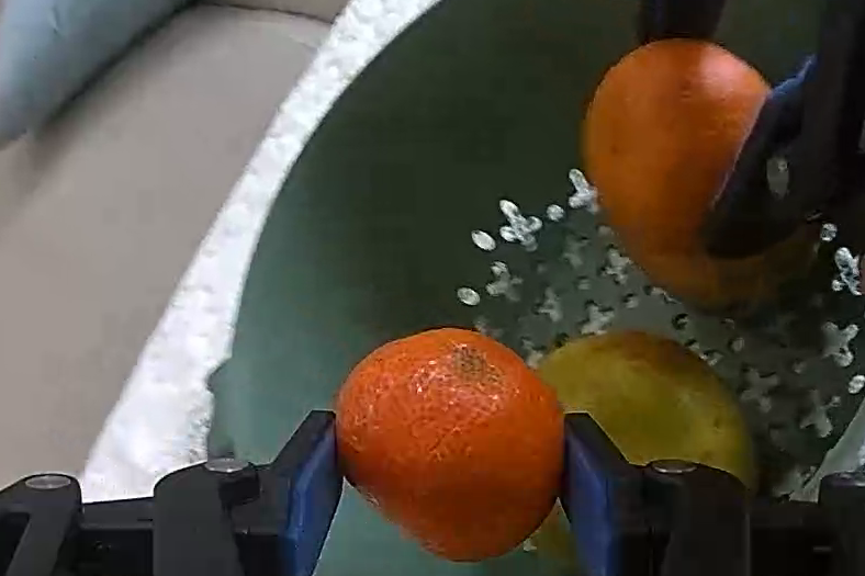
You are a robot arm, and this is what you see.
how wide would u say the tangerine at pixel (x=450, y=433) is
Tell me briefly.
Maybe 4.2 centimeters.
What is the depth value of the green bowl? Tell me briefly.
Somewhere near 27.2 centimeters.
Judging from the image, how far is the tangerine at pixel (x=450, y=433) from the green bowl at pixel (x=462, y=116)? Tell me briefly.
Just about 15.9 centimeters.
